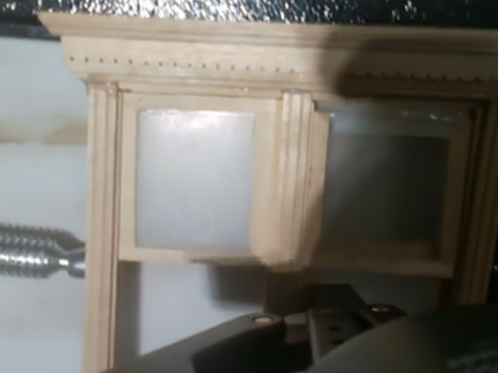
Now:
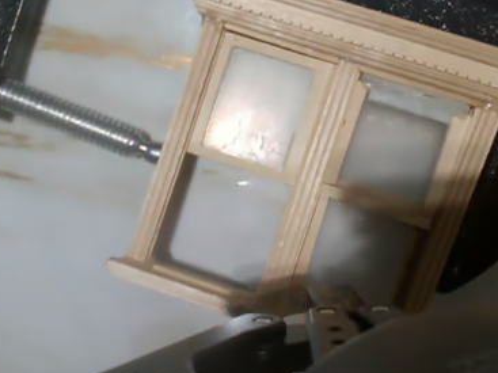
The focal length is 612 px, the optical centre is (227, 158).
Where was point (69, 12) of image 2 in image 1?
out of view
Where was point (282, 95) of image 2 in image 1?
[221, 154]
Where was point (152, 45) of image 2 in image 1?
[39, 121]
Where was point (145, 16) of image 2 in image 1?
[18, 87]
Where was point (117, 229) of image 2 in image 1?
[68, 354]
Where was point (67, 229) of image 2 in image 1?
[8, 370]
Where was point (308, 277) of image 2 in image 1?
hidden
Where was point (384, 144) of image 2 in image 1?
[369, 181]
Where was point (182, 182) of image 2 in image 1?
[129, 283]
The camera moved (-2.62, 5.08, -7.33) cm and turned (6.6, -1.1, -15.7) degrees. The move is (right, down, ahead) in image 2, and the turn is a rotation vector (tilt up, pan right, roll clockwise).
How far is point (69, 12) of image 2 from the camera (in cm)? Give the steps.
In image 1: out of view, so can't triangulate
Estimated depth ≈ 30.9 cm
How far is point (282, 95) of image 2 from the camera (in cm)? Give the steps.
In image 1: (221, 154)
Lens distortion: small
Without the rotation = (221, 154) rotated by (-6.6, 1.1, 15.7) degrees = (224, 224)
Parallax in y = 224 − 95 = 129 px
Pixels from centre = 224 − 158 = 66 px
Depth = (focal length × move down − pixels from centre × move ahead) ÷ parallax = (612 × 5.08 − 66 × (-7.33)) ÷ 129 = (3108.96 − (-483.78)) ÷ 129 = 3592.74 ÷ 129 = 27.9 cm
